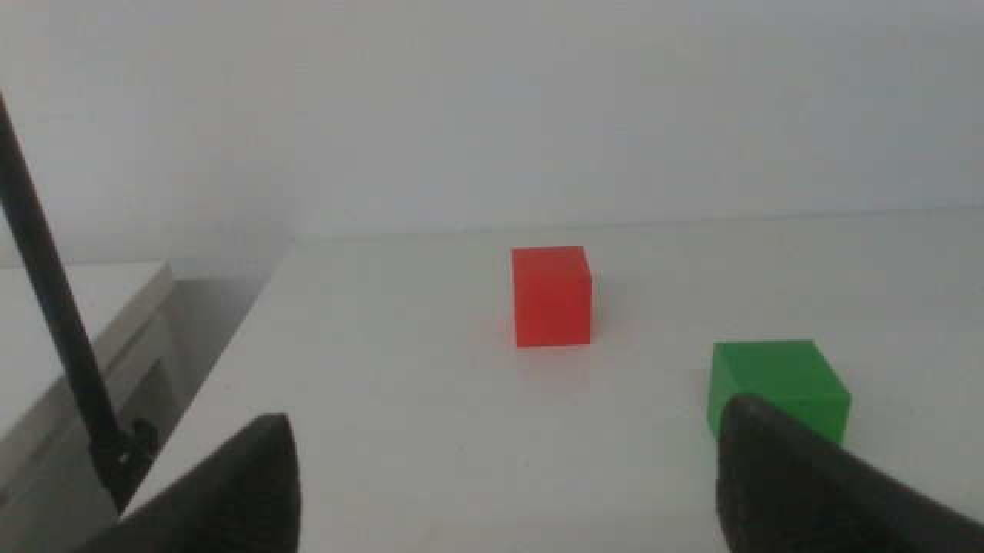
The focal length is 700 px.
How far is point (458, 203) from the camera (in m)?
0.644
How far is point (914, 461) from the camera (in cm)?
35.7
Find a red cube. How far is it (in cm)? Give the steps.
Location: (552, 295)
Endpoints: (551, 248), (555, 344)
Size in pixels = √((555 − 551)² + (344 − 248)²) = 96 px
Real size ≈ 6.9 cm
Distance = focal length × real size / size in pixels = 700 × 6.9 / 96 = 50.3 cm
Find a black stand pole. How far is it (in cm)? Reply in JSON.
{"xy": [62, 331], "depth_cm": 41.1}
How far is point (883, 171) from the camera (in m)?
0.627
